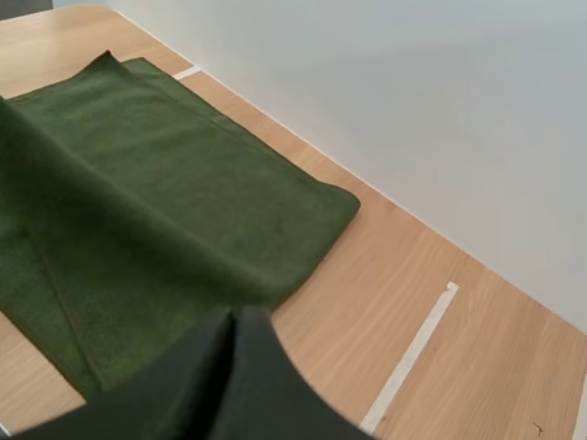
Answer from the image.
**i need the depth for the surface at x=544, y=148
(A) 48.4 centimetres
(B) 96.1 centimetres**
(A) 48.4 centimetres

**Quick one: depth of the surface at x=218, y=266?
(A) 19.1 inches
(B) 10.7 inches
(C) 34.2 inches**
(A) 19.1 inches

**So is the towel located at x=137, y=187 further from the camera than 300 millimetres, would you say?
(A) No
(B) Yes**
(B) Yes

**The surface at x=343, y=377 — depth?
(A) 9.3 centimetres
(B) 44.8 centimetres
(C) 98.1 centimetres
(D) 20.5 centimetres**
(B) 44.8 centimetres

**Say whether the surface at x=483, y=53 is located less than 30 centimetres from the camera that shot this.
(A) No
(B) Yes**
(A) No

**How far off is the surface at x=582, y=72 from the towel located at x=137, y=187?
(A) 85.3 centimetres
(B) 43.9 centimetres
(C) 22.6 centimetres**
(B) 43.9 centimetres

